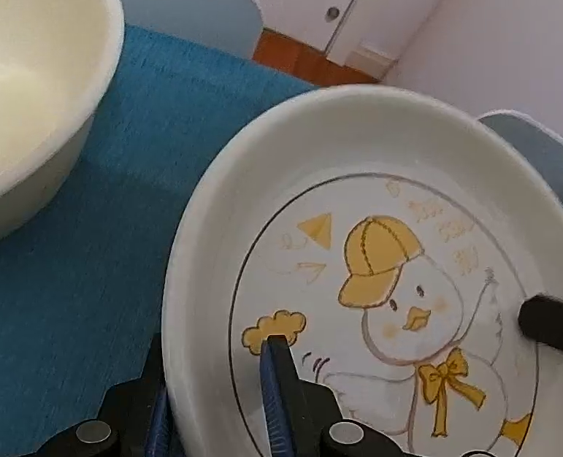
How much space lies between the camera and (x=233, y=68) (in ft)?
0.502

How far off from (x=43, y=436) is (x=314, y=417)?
7.1 centimetres

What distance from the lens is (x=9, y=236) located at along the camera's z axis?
0.111m

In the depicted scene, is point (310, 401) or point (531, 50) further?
point (531, 50)

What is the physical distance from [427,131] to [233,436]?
120 millimetres

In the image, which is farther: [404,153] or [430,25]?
[430,25]

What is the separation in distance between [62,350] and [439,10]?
106.6 centimetres

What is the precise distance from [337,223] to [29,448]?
0.373 ft

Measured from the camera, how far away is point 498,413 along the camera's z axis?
13.6 centimetres

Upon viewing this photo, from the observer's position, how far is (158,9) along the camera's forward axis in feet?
0.478

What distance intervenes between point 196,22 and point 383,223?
0.099 m

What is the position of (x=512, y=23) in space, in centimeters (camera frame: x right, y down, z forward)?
(37.1, -31.7, 57.2)

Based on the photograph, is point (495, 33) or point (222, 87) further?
point (495, 33)

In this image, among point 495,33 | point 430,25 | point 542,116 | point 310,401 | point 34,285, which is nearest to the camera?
point 310,401

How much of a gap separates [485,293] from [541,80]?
1.505 ft

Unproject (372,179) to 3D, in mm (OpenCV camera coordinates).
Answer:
(32, -17, 153)

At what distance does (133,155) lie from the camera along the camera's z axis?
132mm

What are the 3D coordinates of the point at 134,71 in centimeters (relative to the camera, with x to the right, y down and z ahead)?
(-5.0, -5.6, 14.2)

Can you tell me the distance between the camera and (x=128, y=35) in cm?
14.7

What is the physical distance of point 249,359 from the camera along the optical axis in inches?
4.54

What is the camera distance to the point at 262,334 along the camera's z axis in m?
0.120

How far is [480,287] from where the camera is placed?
15.4 centimetres

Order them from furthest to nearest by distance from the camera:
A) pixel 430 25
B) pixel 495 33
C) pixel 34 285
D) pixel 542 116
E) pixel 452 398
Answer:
1. pixel 430 25
2. pixel 495 33
3. pixel 542 116
4. pixel 452 398
5. pixel 34 285
